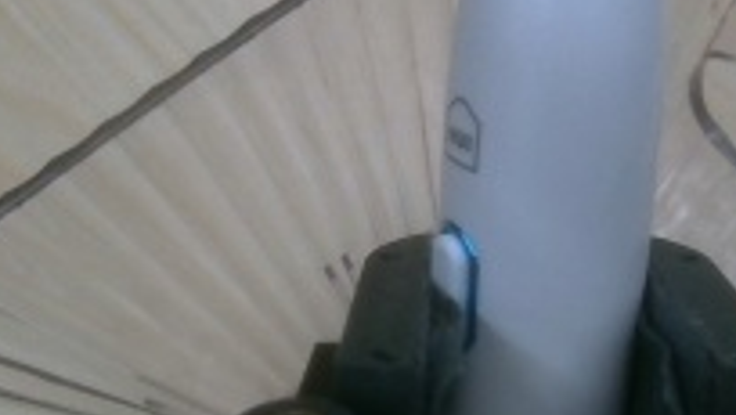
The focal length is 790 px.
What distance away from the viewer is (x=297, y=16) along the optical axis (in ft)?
0.706

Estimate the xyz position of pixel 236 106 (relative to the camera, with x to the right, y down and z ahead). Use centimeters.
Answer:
(-3.3, -2.6, 20.8)

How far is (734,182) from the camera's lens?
184 millimetres

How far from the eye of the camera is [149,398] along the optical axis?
18.4 cm

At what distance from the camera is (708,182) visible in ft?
0.606

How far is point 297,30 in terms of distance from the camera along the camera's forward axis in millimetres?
213

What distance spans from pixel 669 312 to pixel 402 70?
135 mm

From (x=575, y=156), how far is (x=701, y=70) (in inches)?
5.44

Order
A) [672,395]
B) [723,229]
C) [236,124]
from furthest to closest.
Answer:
[236,124] → [723,229] → [672,395]

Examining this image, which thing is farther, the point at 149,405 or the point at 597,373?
the point at 149,405

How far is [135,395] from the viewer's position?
185 mm

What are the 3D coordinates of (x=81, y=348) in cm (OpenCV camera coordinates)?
(-6.6, 3.3, 19.0)

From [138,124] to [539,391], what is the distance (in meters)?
0.153

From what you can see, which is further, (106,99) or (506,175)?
(106,99)

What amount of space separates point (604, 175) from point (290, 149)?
131mm

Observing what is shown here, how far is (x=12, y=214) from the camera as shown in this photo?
205mm

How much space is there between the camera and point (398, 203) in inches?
7.60

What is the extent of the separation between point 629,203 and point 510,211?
0.013 metres

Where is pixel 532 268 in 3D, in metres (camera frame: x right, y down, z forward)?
(0.017, 0.006, 0.080)

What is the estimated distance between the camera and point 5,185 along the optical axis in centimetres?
20.8

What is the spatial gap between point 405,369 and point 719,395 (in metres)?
0.029

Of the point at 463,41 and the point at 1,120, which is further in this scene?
the point at 1,120

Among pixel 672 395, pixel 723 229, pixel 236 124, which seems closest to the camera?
pixel 672 395
